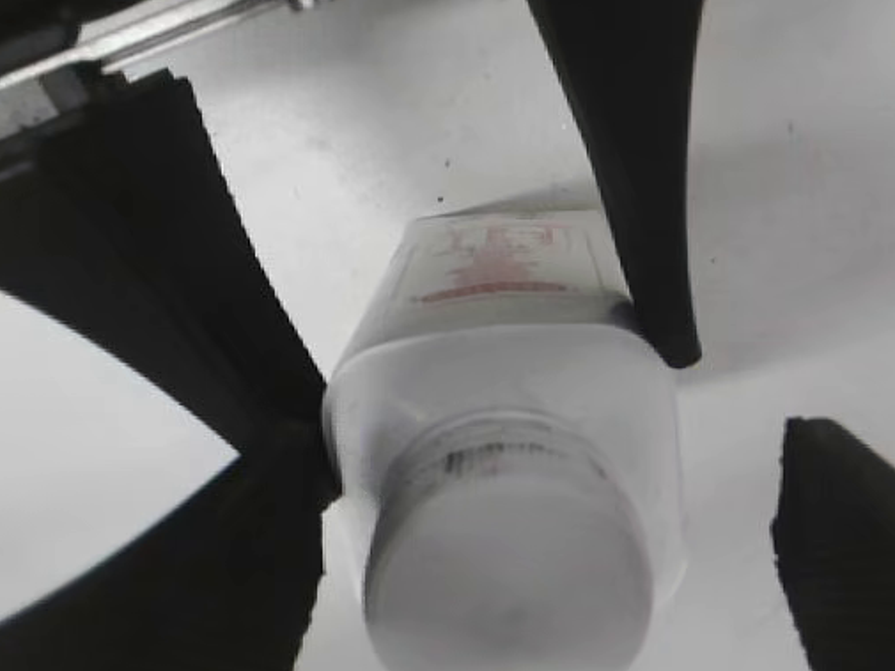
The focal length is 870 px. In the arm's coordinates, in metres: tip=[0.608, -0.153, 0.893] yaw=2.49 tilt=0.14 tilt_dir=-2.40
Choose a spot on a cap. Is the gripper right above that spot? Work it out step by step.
Cap: at (505, 599)
Spot straight below the gripper: (553, 491)
Error right in the image ≈ -0.007 m
Error up in the image ≈ -0.009 m
Image right, in the arm's axes = (cos(yaw), sin(yaw)) = (cos(2.49), sin(2.49)) = (-0.795, 0.606)
Image up, in the arm's axes = (-sin(yaw), cos(yaw)) = (-0.606, -0.795)
Move = error right × image right + error up × image up = -0.007 × (-0.795, 0.606) + (-0.009) × (-0.606, -0.795) = (0.011, 0.003) m
Goal = tip + move = (0.608, -0.153) + (0.011, 0.003) = (0.619, -0.150) m
Length of the move = √(0.011² + 0.003²) = 0.011 m
Lined up (within 0.02 m)? 0.011 < 0.02, so yes
